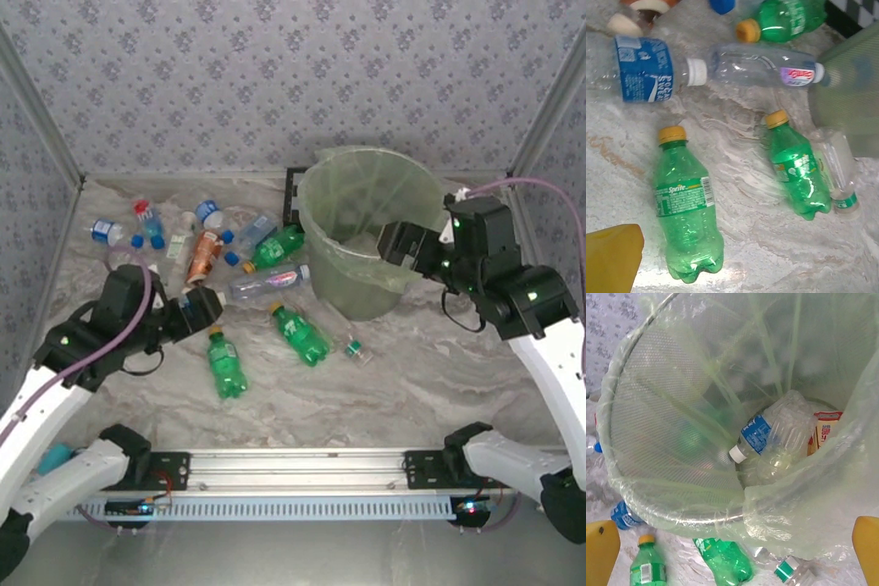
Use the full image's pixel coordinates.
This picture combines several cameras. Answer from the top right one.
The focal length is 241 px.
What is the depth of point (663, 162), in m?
0.252
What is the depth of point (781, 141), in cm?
32.7
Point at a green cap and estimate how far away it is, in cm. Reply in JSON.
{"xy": [845, 201], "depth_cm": 39.0}
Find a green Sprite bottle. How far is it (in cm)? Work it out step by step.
Position in the image: (684, 213)
Opposite edges: (670, 126), (699, 273)
Apparent span = sqrt((699 - 670)^2 + (273 - 126)^2) = 150 px
True span: about 15.5 cm
Depth = focal length * true span / apparent span = 241 * 15.5 / 150 = 24.9 cm
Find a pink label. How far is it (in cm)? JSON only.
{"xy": [797, 76], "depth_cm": 33.9}
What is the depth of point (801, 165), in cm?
31.7
